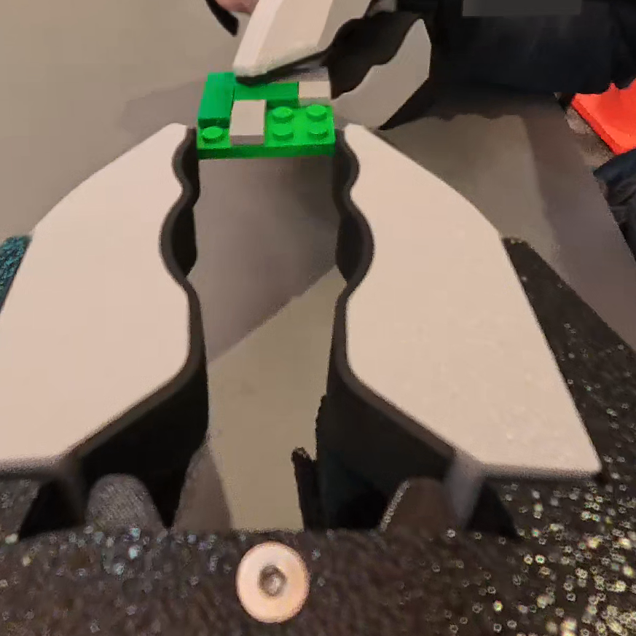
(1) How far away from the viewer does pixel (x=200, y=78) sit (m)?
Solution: 0.288 metres
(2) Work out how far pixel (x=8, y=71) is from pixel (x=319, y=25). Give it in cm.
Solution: 18.8 centimetres
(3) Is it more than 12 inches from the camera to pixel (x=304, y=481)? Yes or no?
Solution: no
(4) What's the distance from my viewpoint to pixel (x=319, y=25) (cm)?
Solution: 13.8 centimetres
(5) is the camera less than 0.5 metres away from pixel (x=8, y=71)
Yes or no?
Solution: yes
